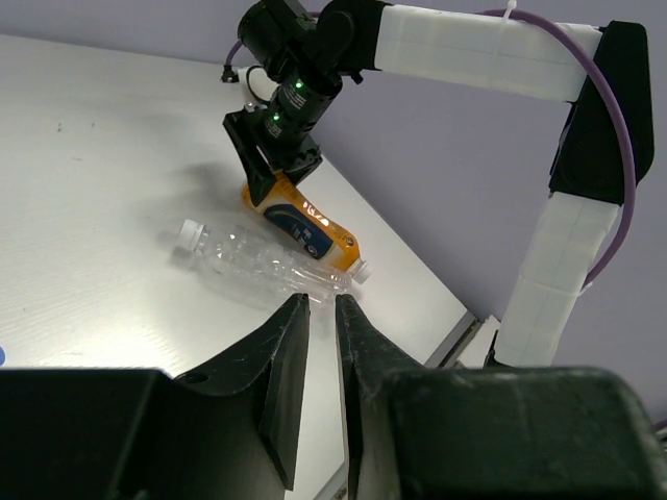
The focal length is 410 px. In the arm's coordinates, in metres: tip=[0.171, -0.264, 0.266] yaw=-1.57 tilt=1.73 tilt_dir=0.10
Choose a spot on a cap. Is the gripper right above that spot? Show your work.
Cap: pixel (191, 231)
Going straight down, the gripper lands: below the image
Offset right in the image: about -0.050 m
Offset up in the image: about 0.250 m
Image right, in the arm's axes = (cos(yaw), sin(yaw)) = (cos(-1.57), sin(-1.57)) = (0.001, -1.000)
Image up, in the arm's axes = (-sin(yaw), cos(yaw)) = (1.000, 0.001)
Move = offset right * image right + offset up * image up = -0.050 * (0.001, -1.000) + 0.250 * (1.000, 0.001) = (0.250, 0.050) m
Goal = tip + move = (0.171, -0.264) + (0.250, 0.050) = (0.421, -0.214) m
Distance to move = sqrt(0.250^2 + 0.050^2) = 0.255 m
Lined up (within 0.02 m)? 0.255 >= 0.02, so no
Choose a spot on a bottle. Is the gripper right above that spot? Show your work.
Bottle: pixel (235, 252)
Going straight down, the gripper lands: below the image
Offset right in the image: about 0.008 m
Offset up in the image: about 0.290 m
Image right, in the arm's axes = (cos(yaw), sin(yaw)) = (cos(-1.57), sin(-1.57)) = (0.001, -1.000)
Image up, in the arm's axes = (-sin(yaw), cos(yaw)) = (1.000, 0.001)
Move = offset right * image right + offset up * image up = 0.008 * (0.001, -1.000) + 0.290 * (1.000, 0.001) = (0.290, -0.008) m
Goal = tip + move = (0.171, -0.264) + (0.290, -0.008) = (0.461, -0.272) m
Distance to move = sqrt(0.290^2 + (-0.008)^2) = 0.290 m
Lined up (within 0.02 m)? 0.290 >= 0.02, so no
